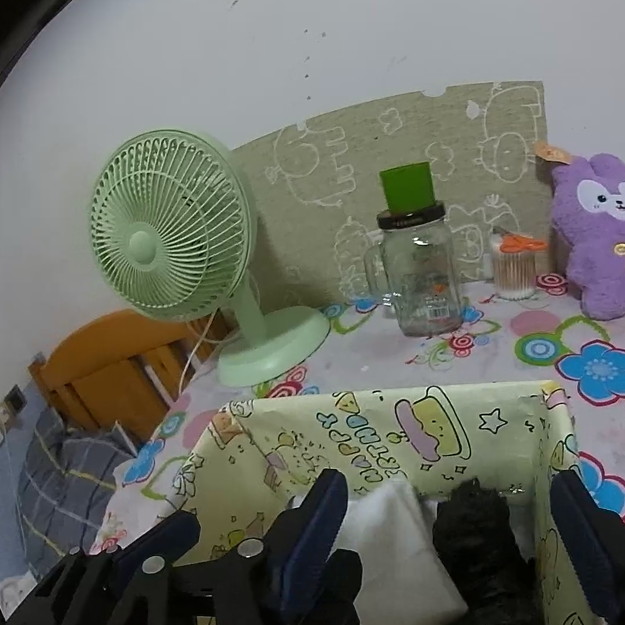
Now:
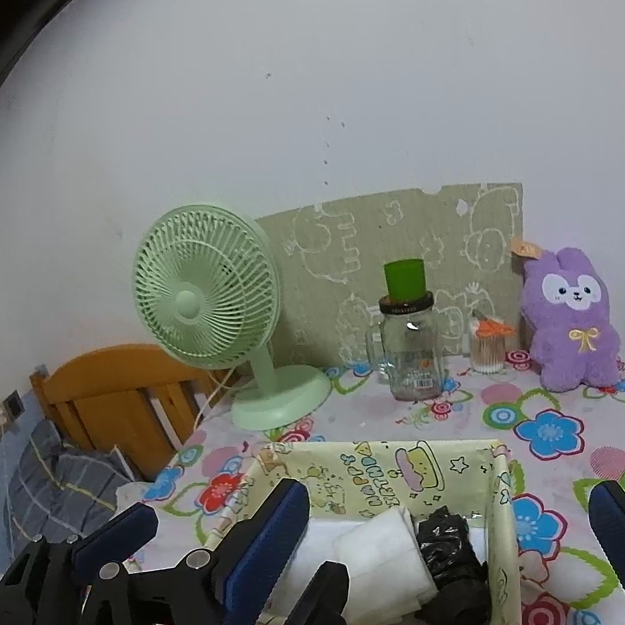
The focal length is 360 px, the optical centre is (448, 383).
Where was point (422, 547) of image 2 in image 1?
[440, 544]
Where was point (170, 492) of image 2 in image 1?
[149, 471]
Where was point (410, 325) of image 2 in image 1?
[418, 241]
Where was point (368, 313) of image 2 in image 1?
[369, 238]
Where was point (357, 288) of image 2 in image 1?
[354, 211]
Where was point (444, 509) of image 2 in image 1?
[473, 482]
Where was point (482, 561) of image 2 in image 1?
[527, 558]
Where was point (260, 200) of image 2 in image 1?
[236, 129]
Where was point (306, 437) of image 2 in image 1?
[297, 390]
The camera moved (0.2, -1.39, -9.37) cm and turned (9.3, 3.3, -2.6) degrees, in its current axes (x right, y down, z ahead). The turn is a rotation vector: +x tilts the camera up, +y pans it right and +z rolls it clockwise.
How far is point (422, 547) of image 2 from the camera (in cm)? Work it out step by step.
Match in image 1: (440, 544)
Lens distortion: too large to triangulate
Depth ≈ 24.5 cm
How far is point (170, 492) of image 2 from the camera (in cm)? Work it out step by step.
Match in image 1: (149, 471)
Lens distortion: too large to triangulate
Depth ≈ 35.0 cm
